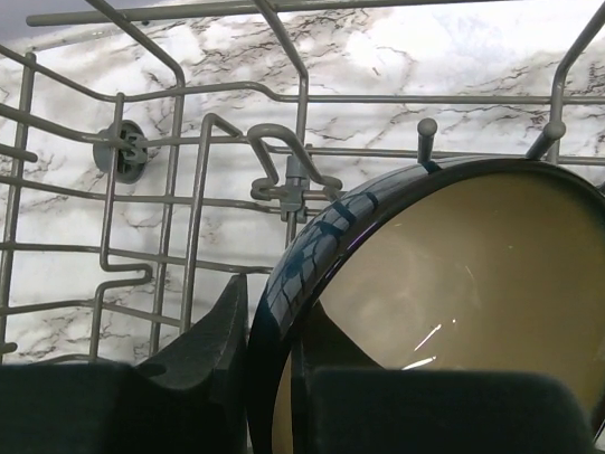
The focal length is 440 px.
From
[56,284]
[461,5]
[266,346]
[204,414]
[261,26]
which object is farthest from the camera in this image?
[56,284]

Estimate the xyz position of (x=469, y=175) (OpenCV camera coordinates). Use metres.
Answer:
(0.040, -0.013, 0.107)

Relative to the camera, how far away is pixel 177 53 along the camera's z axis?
0.917 ft

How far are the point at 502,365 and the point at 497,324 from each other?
1.5cm

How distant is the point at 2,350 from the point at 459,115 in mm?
246

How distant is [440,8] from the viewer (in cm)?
24.0

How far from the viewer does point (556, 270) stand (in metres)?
0.148

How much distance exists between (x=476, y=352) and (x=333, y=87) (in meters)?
0.161

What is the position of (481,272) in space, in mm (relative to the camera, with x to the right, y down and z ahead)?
(65, 17, 160)

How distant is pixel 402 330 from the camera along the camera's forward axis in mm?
165

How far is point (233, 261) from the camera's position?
256 millimetres

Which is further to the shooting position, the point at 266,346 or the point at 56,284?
the point at 56,284

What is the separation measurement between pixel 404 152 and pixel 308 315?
0.519 feet

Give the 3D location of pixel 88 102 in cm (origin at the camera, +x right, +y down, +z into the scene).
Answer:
(-14.5, -8.5, 29.4)

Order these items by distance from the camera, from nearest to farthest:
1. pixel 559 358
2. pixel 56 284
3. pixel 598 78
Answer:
pixel 559 358
pixel 598 78
pixel 56 284

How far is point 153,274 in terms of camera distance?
0.883 feet

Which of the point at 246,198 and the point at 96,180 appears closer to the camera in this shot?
the point at 246,198

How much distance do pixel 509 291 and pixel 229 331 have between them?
11.0 cm

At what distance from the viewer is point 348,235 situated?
3.97 inches

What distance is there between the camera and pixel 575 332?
148mm

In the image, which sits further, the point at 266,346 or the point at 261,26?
the point at 261,26

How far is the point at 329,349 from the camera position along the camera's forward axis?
8.6 centimetres

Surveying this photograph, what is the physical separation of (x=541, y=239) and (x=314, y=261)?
3.41 inches
